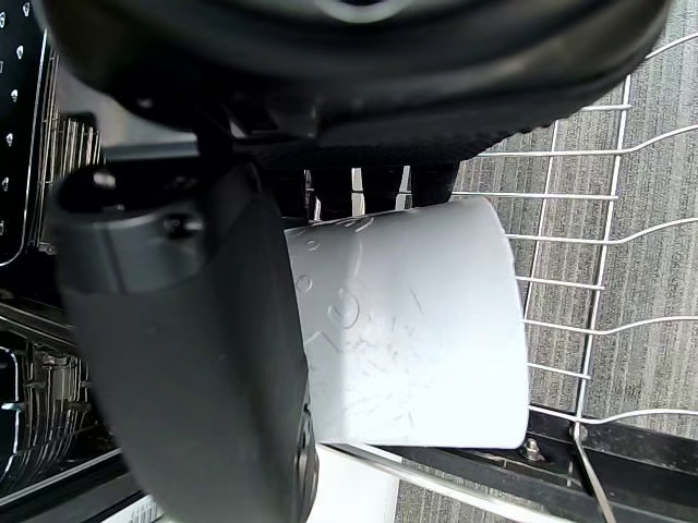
How far is the spot at column 163, row 324 from me, looking through this camera (centimeters)? Leave out the unit. Answer: 4.2
How far is the spot at column 228, row 415 from me, looking through this camera (centimeters)? Leave out the unit. Answer: 5.0
How far is the spot at column 266, row 60 from me, looking through this camera (centimeters)? Leave out the unit. Answer: 4.3
How far is the spot at column 383, row 151 from me, looking through this camera (centimeters)? Leave out the unit. Answer: 7.5
How far is the spot at column 431, row 290 from me, looking through this camera (centimeters)? Leave out the unit. Answer: 8.4
How far is the spot at column 465, row 100 from me, looking through this camera (centimeters)? Leave out the unit. Answer: 4.8
